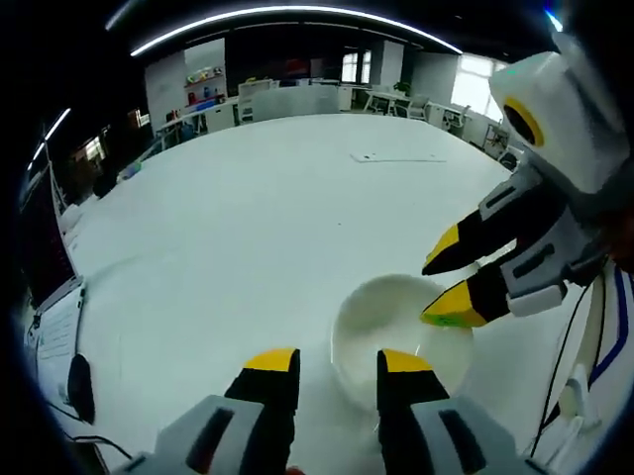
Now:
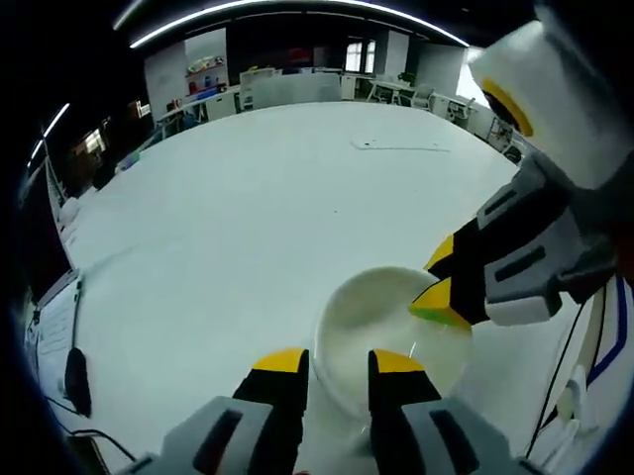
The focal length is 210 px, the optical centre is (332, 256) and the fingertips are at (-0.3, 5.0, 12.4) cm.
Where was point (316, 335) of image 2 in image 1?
[331, 340]
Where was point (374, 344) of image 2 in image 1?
[385, 346]
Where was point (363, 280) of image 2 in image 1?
[371, 287]
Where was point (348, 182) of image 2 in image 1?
[349, 195]
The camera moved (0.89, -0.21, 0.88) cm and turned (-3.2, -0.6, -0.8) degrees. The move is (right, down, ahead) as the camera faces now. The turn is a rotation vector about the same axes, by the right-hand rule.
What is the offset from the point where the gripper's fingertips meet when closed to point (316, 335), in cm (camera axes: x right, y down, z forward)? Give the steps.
Same point in image 1: (331, 340)
Lens distortion: small
With the camera's turn undone = (331, 340) rotated by (3.2, 0.6, 0.8) degrees = (332, 327)
Shift in x = 332 − 316 = 16 px
Pixels from centre = 332 − 332 = 0 px
Depth = (focal length × move right − pixels from centre × move ahead) ÷ shift = (210 × 0.89 − 0 × 0.88) ÷ 16 = (186.9 − 0) ÷ 16 = 186.9 ÷ 16 = 11.7 cm
Right of the camera ≈ -0.9 cm
Down from the camera ≈ 4.6 cm
Offset = (right, down, depth) − fingertips = (-0.9, 4.6, 11.7) − (-0.3, 5.0, 12.4) = (-0.6, -0.4, -0.7) cm
Would closing now pinch that exact spot? yes
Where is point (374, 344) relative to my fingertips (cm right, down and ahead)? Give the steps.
Same point in image 1: (385, 346)
Lens distortion: small
With the camera's turn undone = (385, 346) rotated by (3.2, 0.6, 0.8) degrees = (385, 333)
Shift in x = 385 − 374 = 11 px
Pixels from centre = 385 − 332 = 53 px
Depth = (focal length × move right − pixels from centre × move ahead) ÷ shift = (210 × 0.89 − 53 × 0.88) ÷ 11 = (186.9 − 46.64) ÷ 11 = 140.26 ÷ 11 = 12.8 cm
Right of the camera ≈ 2.8 cm
Down from the camera ≈ 5.8 cm
Offset = (right, down, depth) − fingertips = (2.8, 5.8, 12.8) − (-0.3, 5.0, 12.4) = (3.1, 0.8, 0.4) cm
Would closing now pinch that exact spot? maybe
